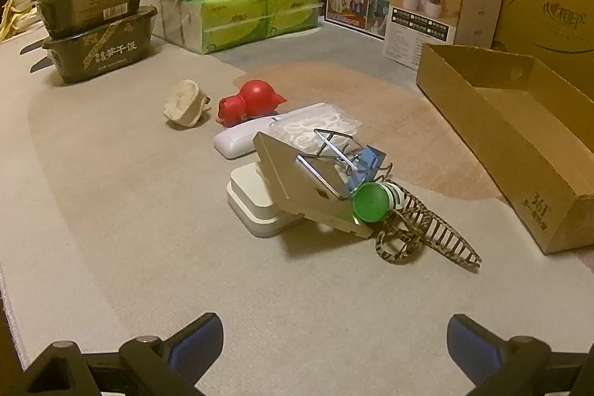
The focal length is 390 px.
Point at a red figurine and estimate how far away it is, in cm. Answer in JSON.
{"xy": [255, 100], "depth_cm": 38.9}
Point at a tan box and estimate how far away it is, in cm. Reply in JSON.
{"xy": [543, 158], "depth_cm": 28.7}
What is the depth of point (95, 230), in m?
0.28
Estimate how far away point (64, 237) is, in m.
0.27
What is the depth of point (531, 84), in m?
0.54
